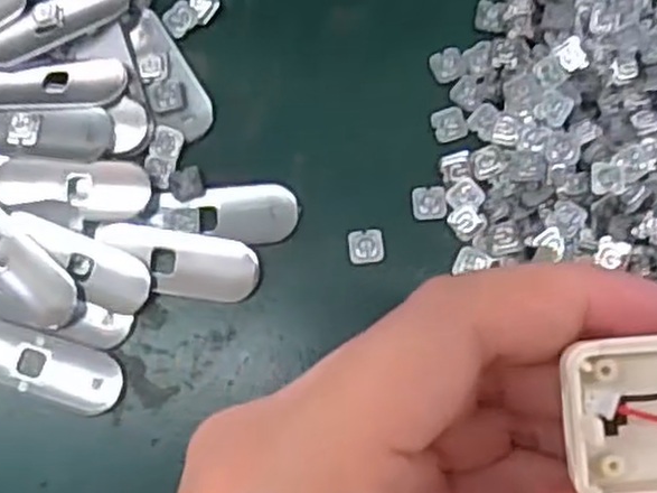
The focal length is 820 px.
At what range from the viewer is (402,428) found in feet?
0.387

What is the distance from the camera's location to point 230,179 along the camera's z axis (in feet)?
0.857

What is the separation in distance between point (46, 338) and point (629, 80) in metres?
0.196

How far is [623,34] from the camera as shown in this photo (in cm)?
25.3

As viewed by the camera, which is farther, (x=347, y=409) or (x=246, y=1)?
(x=246, y=1)

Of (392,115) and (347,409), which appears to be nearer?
(347,409)

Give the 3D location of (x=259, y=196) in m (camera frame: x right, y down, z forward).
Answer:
(-0.022, -0.016, 0.259)

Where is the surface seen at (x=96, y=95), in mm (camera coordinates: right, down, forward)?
(-73, -47, 263)

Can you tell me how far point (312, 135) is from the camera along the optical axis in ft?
0.863

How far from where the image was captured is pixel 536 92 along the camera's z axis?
0.832ft

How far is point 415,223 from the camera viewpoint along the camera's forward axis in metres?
0.253

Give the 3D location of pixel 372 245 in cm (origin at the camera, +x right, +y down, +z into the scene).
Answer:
(1.3, 0.0, 25.2)

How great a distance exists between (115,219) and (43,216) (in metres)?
0.022

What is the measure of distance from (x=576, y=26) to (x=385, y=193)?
80 millimetres

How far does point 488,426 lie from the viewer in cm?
14.8

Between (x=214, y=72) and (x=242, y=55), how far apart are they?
0.035ft

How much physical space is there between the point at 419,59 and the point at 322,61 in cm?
3.1

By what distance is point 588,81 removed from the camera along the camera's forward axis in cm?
25.3

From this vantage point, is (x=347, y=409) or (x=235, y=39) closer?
(x=347, y=409)

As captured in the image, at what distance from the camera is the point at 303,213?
0.842 ft

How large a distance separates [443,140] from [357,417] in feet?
0.500
